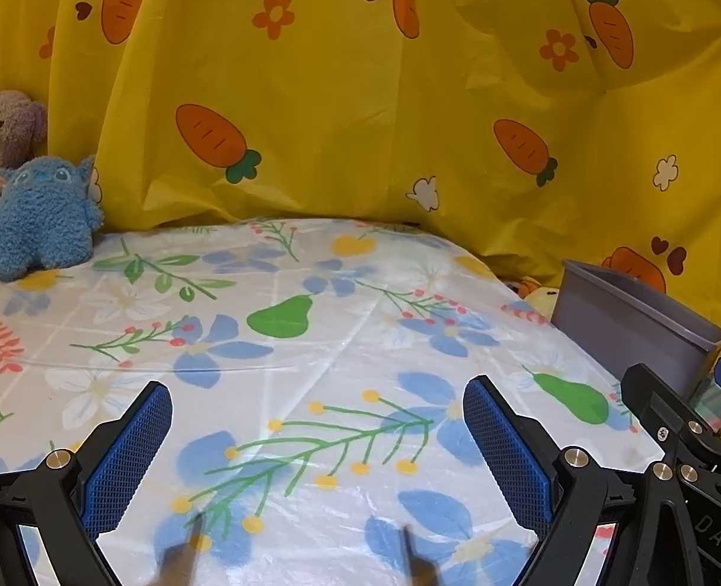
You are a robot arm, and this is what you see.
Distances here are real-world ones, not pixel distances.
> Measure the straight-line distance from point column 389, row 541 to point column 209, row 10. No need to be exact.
26 inches
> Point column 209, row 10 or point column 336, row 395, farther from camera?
point column 209, row 10
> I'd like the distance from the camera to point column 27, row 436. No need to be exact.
6 inches
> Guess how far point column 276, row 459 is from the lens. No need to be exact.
8 inches
